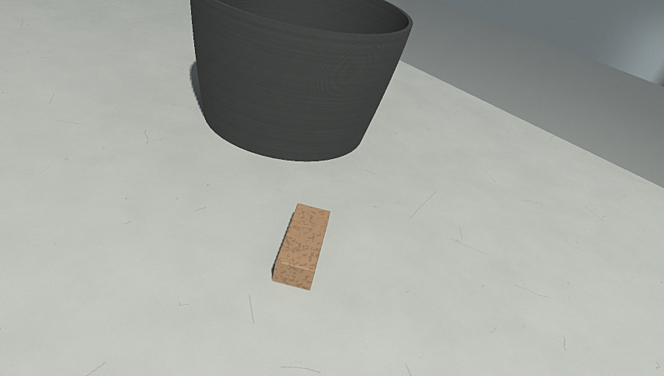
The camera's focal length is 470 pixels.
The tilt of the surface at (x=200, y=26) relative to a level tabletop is 84°.
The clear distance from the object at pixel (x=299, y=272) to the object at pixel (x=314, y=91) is 9.3 cm.
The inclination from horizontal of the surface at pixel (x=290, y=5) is 84°.
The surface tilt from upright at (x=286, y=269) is 1°.
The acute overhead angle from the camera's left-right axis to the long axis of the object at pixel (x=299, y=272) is 81°.
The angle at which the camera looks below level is 33°.
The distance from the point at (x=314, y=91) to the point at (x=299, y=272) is 17.5 cm.
